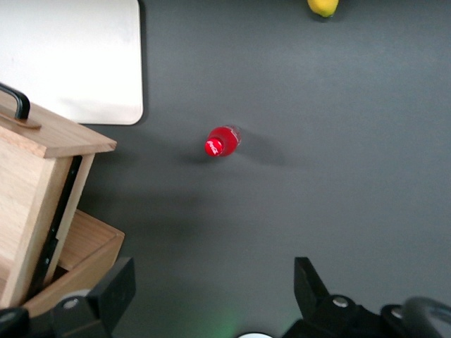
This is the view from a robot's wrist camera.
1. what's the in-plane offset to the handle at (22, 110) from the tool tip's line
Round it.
Jog 25cm left and 10cm up.
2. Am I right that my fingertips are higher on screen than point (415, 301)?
Yes.
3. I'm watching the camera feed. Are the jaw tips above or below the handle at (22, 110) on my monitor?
The jaw tips appear below the handle at (22, 110) in the picture.
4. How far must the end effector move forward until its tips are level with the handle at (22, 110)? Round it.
20cm more.
